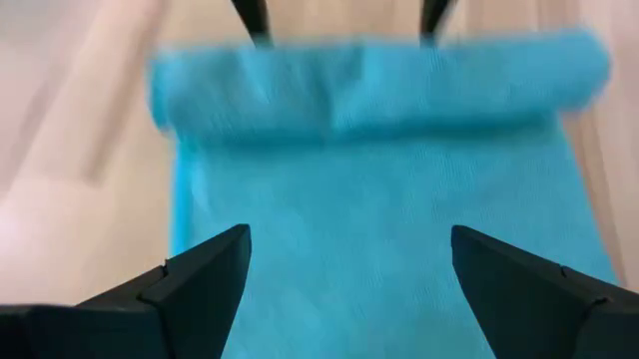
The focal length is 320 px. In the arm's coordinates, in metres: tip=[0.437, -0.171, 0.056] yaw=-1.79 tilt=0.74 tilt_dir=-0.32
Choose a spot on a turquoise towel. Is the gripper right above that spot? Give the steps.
Turquoise towel: pixel (364, 144)
Where the gripper would land: (337, 257)
Offset right in the image ≈ 0.014 m
Offset up in the image ≈ 0.055 m
Image right, in the arm's axes = (cos(yaw), sin(yaw)) = (cos(-1.79), sin(-1.79)) = (-0.217, -0.976)
Image up, in the arm's axes = (-sin(yaw), cos(yaw)) = (0.976, -0.217)
Move = offset right · image right + offset up · image up = 0.014 · (-0.217, -0.976) + 0.055 · (0.976, -0.217) = (0.051, -0.026) m
Goal = tip + move = (0.437, -0.171) + (0.051, -0.026) = (0.488, -0.197) m
Distance to move = √(0.051² + (-0.026)²) = 0.057 m
Lined up (within 0.02 m)? 0.057 ≥ 0.02, so no
